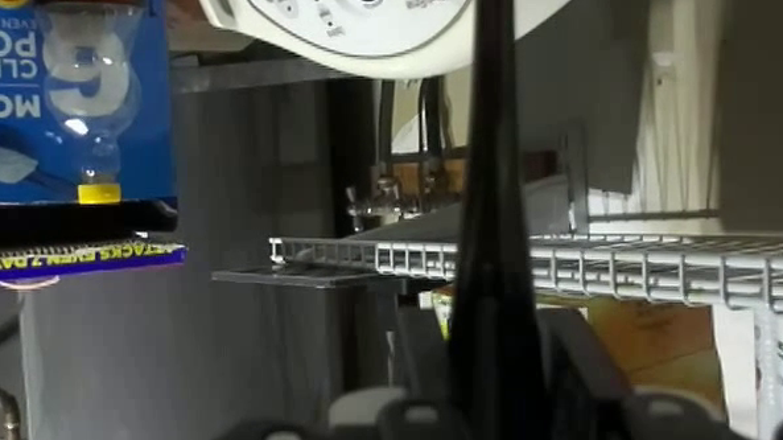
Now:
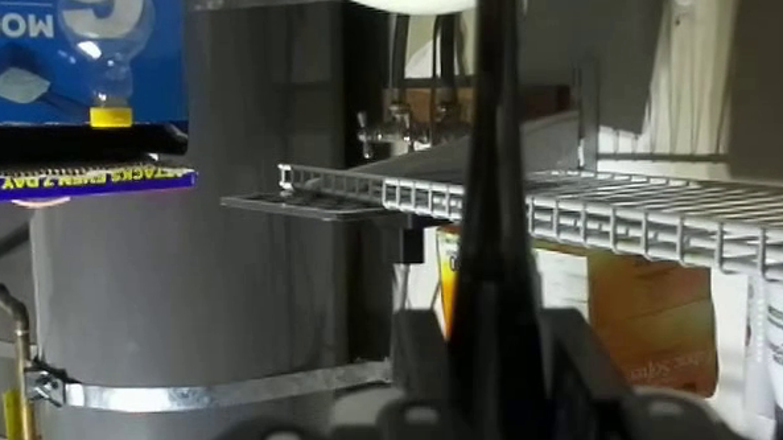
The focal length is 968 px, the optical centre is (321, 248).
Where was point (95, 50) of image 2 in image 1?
[82, 127]
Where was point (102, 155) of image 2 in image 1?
[91, 234]
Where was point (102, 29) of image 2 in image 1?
[89, 107]
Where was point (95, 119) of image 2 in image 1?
[83, 196]
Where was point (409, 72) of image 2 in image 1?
[396, 147]
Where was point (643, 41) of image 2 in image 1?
[627, 102]
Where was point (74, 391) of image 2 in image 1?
out of view
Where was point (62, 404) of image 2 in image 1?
out of view
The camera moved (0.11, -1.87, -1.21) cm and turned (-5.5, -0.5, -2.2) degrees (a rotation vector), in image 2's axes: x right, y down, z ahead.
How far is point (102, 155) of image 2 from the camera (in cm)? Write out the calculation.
In image 1: (91, 234)
Lens distortion: small
Without the rotation = (91, 234) rotated by (5.5, 0.5, 2.2) degrees = (101, 132)
Parallax in y = 132 - 155 = -23 px
Pixels from centre = 132 - 248 = -116 px
Depth = (focal length * move down - pixels from centre * move ahead) / parallax = (968 * (-1.87) - (-116) * (-1.21)) / (-23) = (-1810.16 - 140.36) / (-23) = -1950.52 / (-23) = 84.8 cm
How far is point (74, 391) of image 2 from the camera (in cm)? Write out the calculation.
In image 1: out of view, so can't triangulate
Depth ~ 121.9 cm
